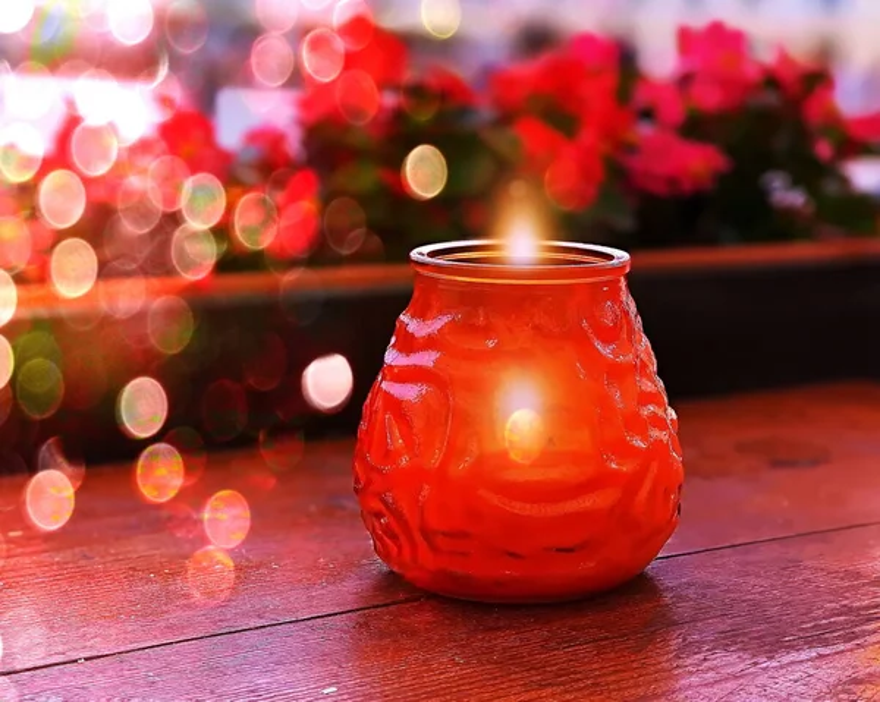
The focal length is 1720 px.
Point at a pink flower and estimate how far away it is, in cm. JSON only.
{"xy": [673, 164], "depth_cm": 86.9}
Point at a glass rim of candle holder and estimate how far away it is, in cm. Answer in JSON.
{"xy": [521, 271], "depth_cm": 49.8}
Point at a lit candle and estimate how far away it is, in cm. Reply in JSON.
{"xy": [519, 424], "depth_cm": 49.7}
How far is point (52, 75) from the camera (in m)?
0.929
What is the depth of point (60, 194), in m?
0.784
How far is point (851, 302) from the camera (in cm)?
89.9
